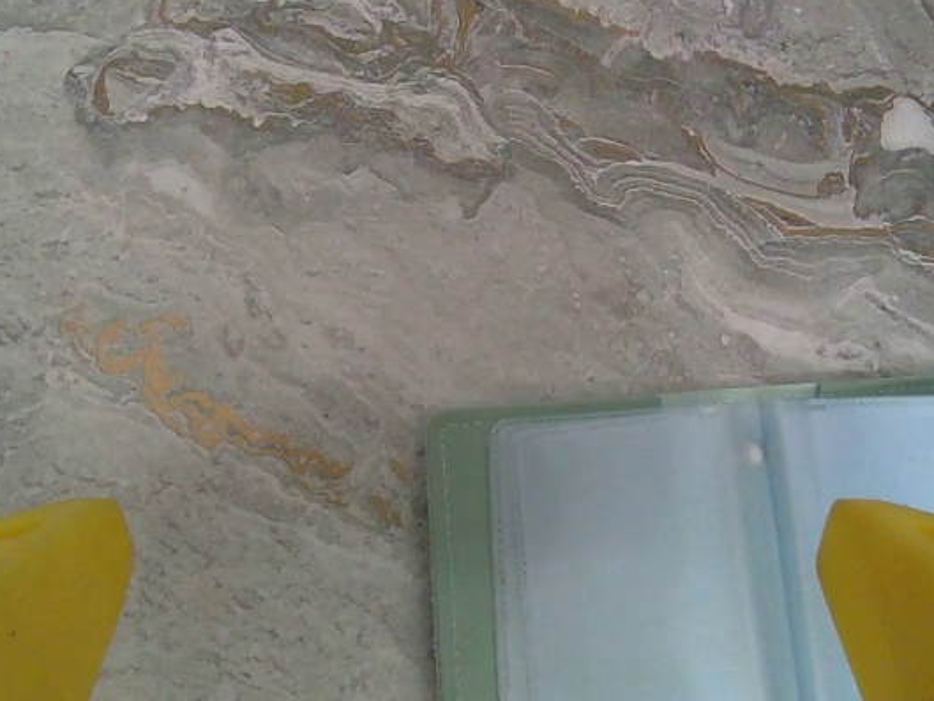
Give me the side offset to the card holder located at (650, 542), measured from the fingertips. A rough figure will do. 4 cm to the right to line up with the card holder located at (650, 542).
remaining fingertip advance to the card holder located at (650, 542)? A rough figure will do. 5 cm or so.
